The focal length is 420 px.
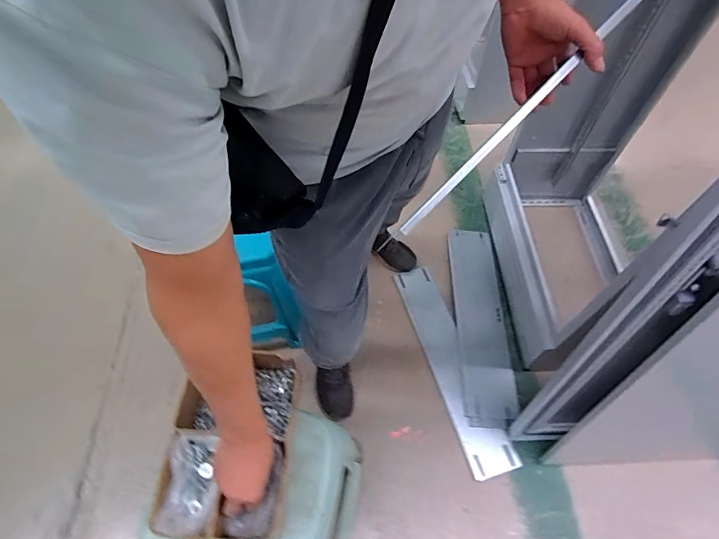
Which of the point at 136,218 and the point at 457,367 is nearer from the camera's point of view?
the point at 136,218

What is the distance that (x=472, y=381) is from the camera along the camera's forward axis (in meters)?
1.246

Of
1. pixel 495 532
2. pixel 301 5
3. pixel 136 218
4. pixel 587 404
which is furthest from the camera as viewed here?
pixel 495 532

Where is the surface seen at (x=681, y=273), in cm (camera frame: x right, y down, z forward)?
(47.6, 0.6, 63.1)

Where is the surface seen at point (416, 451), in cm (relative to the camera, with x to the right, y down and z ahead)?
(15.6, 50.0, 115.2)

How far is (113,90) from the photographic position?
18.9cm

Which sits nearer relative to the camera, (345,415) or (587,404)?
(587,404)

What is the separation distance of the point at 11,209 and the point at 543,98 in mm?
1876

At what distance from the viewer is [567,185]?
62.20 inches

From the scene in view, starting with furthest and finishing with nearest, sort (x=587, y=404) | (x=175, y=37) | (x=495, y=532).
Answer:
(x=495, y=532) → (x=587, y=404) → (x=175, y=37)

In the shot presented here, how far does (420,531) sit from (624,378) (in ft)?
1.995

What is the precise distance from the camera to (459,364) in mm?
1274

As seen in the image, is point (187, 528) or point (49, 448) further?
point (49, 448)

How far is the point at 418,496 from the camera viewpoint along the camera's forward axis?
1084mm

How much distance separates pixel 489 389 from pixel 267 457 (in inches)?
33.21

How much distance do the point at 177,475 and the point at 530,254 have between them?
1112 mm

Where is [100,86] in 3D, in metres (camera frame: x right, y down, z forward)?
(-0.116, -0.082, 0.185)

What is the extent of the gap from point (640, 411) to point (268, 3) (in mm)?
1346

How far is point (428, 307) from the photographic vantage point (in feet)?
4.544

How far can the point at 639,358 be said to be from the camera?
765 millimetres

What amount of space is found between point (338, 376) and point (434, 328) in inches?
14.25

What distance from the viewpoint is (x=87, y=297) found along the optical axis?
1505mm

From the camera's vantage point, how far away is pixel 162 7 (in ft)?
0.575
